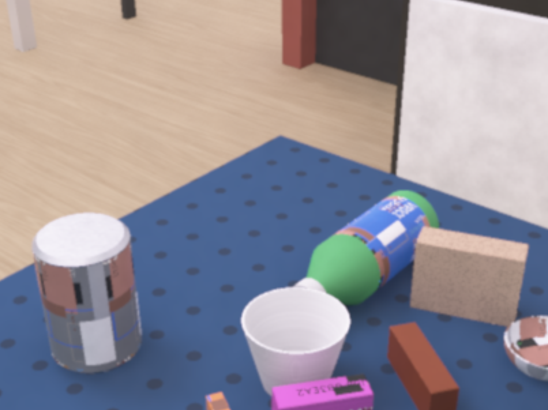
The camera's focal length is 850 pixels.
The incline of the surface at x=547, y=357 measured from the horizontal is 0 deg.
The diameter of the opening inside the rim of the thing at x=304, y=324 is 78 mm.
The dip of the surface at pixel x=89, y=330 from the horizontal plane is 90 deg.
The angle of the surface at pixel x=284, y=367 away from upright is 13 deg.
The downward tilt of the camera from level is 30 deg.
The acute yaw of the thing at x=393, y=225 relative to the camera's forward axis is 39 deg.
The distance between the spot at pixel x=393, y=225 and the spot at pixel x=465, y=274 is 81 mm.
